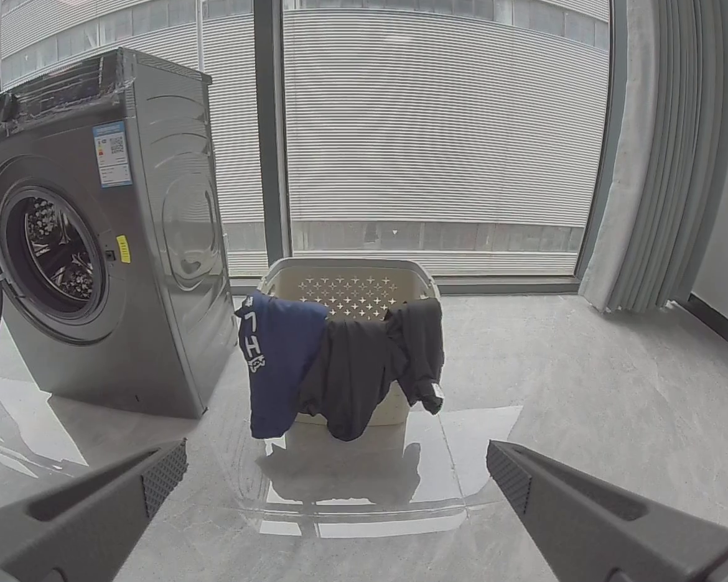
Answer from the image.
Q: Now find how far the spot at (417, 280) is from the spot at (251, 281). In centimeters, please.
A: approx. 84.3cm
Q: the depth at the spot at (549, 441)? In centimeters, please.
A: approx. 73.2cm
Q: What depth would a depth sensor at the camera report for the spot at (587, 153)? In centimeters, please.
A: approx. 127.4cm
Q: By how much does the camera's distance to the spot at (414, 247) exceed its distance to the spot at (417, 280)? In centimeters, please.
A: approx. 60.9cm
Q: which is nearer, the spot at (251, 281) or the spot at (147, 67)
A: the spot at (147, 67)
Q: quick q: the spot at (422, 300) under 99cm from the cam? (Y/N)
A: Y
